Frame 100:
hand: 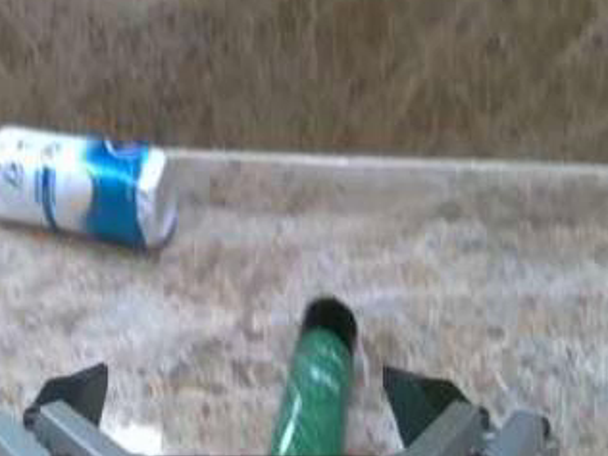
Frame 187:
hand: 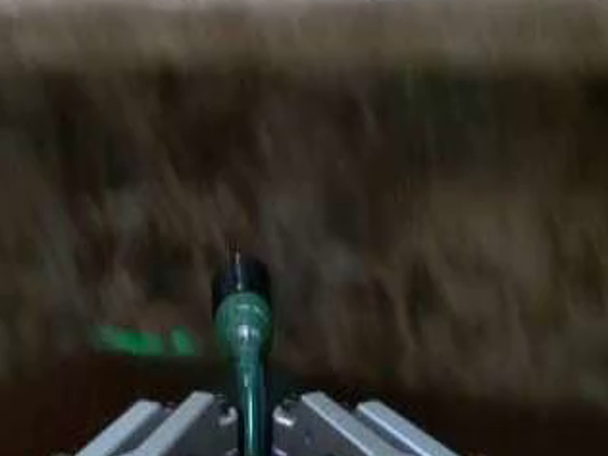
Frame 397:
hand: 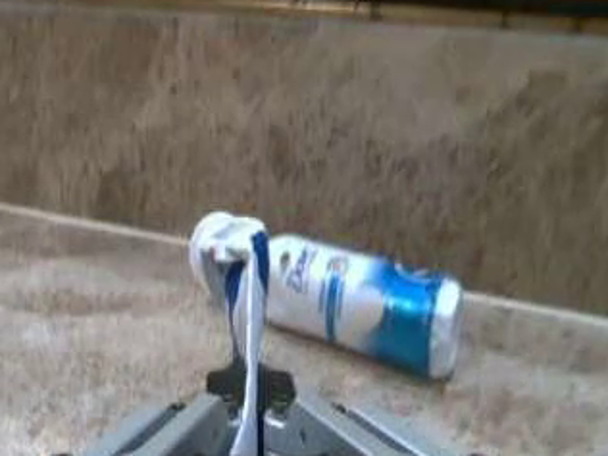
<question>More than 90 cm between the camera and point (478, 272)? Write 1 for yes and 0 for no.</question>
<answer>0</answer>
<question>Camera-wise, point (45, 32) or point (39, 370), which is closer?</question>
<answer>point (39, 370)</answer>
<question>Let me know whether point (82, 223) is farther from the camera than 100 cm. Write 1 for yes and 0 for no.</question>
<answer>0</answer>
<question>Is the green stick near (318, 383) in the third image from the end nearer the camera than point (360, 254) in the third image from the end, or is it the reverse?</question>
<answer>green stick near (318, 383) in the third image from the end</answer>
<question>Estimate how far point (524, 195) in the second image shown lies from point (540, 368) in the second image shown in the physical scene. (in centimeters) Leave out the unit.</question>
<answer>8.7</answer>
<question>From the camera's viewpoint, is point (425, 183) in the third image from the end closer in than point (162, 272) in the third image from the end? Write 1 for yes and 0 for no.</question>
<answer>0</answer>
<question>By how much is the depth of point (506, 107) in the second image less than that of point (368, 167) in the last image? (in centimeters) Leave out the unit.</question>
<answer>5.3</answer>
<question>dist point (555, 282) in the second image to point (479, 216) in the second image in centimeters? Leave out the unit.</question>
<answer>5.3</answer>
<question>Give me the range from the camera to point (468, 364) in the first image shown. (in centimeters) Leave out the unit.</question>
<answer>28.6</answer>
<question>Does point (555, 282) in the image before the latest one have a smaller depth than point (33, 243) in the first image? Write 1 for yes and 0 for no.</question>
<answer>0</answer>
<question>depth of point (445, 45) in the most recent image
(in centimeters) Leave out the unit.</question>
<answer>37.3</answer>
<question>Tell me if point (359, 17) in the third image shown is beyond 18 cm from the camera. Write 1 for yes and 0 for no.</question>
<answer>1</answer>
